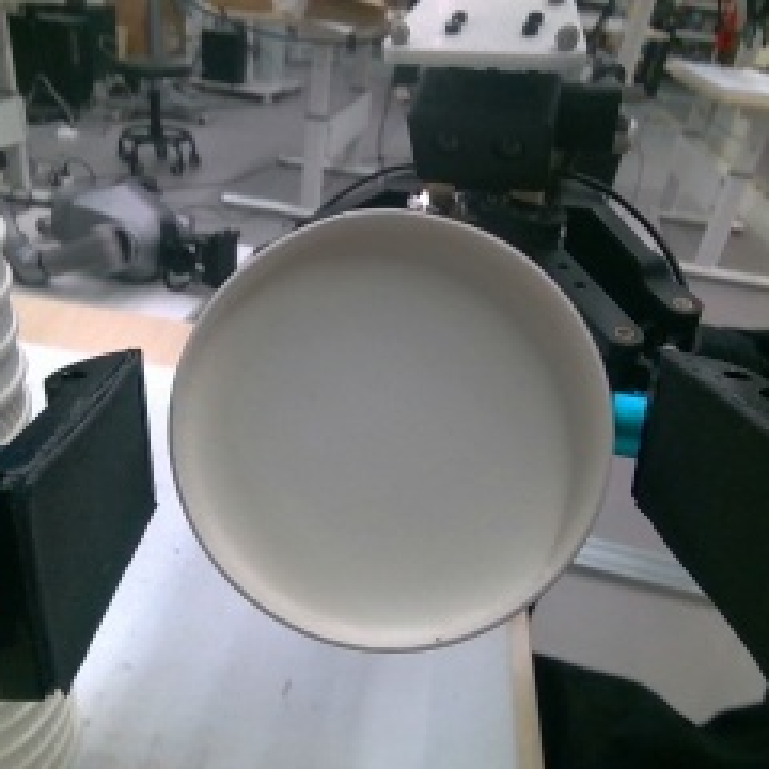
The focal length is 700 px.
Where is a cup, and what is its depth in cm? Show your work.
Pixel: (382, 424)
Edges: (171, 430), (610, 430)
Size in pixels = 610 - 171 = 439 px
Actual size ≈ 5.5 cm
Depth = focal length * actual size / size in pixels = 700 * 5.5 / 439 = 8.8 cm
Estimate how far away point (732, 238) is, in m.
3.132
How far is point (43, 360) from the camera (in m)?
0.590
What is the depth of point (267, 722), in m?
0.329
